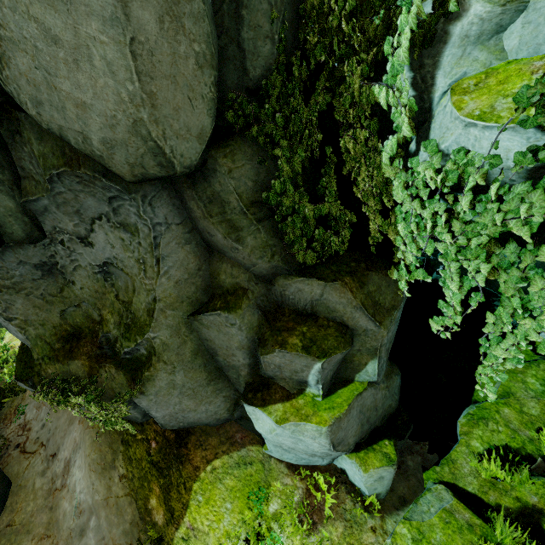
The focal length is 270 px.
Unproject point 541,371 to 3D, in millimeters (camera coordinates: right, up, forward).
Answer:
(7760, -2866, 7871)

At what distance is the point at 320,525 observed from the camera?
5719 millimetres

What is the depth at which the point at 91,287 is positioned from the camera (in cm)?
575

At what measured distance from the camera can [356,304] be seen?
498 centimetres

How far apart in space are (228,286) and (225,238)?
1.03m

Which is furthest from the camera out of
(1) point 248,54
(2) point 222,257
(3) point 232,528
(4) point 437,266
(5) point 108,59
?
(4) point 437,266

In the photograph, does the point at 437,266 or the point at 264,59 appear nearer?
the point at 264,59

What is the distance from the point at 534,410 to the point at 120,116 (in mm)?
10875

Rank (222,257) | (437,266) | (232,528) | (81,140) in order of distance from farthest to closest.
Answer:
(437,266), (232,528), (222,257), (81,140)

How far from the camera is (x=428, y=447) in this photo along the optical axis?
23.2 ft

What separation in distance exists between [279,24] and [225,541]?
973cm

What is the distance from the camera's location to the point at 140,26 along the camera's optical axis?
9.62ft

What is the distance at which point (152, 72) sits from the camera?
3230 millimetres

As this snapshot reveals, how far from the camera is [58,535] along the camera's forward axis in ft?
23.2

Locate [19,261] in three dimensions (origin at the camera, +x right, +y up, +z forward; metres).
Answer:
(-4.93, 0.21, 5.30)

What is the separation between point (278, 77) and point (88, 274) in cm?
518

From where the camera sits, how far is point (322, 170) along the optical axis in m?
5.34

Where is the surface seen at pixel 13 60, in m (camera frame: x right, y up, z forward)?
(-3.04, 2.49, 3.20)

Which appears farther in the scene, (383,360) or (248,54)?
(383,360)

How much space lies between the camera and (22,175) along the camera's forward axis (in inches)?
179

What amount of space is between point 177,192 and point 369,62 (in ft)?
11.6

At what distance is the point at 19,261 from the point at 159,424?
4474 millimetres
